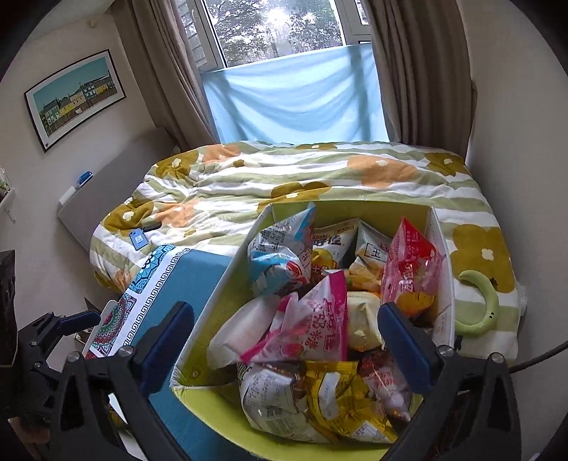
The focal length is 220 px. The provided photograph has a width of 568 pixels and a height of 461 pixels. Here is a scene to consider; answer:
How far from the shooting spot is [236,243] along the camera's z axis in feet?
2.367

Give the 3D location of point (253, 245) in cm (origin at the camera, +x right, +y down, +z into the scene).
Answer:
(-3.7, 0.3, 25.5)

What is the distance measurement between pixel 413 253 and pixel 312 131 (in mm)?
1354

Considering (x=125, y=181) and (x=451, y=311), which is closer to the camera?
(x=451, y=311)

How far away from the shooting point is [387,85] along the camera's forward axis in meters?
0.804

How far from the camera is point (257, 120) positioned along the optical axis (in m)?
1.366

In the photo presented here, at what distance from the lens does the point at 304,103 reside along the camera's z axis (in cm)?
119.2

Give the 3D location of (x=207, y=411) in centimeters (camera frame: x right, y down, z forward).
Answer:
(-7.5, 16.4, 15.2)

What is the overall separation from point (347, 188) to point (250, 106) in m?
1.024

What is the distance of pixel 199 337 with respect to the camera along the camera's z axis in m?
0.200

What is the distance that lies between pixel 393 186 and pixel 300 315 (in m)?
0.733

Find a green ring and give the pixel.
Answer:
(479, 305)

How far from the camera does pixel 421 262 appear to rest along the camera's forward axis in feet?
0.580

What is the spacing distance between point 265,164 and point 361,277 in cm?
93.3

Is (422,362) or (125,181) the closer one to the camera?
(422,362)

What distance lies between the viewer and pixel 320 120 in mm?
1243

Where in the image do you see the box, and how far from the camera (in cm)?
[213,312], 22.1 cm

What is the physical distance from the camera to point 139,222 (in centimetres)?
94.5

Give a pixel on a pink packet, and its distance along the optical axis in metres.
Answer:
(320, 326), 0.170 metres

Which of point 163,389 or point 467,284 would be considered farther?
point 467,284
